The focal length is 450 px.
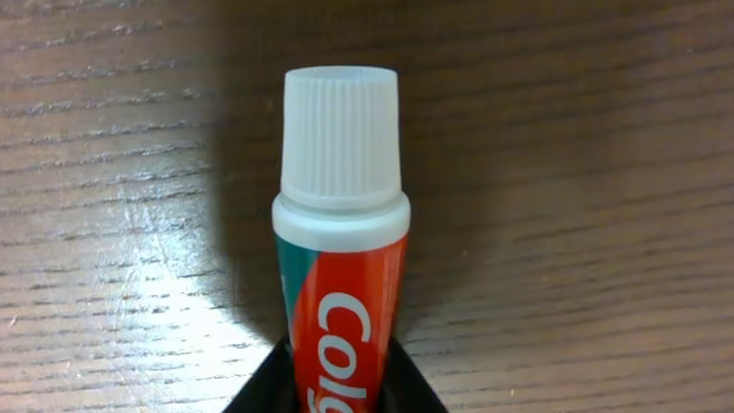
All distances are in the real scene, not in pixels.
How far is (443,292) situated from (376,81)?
48mm

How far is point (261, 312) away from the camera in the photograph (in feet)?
0.301

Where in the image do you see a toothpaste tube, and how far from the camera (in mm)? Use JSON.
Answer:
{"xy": [339, 279], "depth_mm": 66}

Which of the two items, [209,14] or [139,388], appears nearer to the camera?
[209,14]

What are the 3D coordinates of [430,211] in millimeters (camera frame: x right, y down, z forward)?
(12, 1, 86)

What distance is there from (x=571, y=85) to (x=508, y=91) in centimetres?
1.1

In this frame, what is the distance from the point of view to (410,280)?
92 millimetres

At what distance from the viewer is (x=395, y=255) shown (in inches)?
2.76

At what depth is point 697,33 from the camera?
7.8cm

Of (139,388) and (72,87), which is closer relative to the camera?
(72,87)

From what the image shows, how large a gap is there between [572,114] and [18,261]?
0.359 ft

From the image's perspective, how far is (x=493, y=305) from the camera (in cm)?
9.6

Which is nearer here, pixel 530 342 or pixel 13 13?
pixel 13 13

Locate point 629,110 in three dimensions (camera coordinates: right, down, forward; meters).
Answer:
(0.046, -0.017, 0.082)

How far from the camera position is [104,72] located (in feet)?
0.236

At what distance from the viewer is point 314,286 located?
0.067 meters

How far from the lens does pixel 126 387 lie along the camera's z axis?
0.317ft
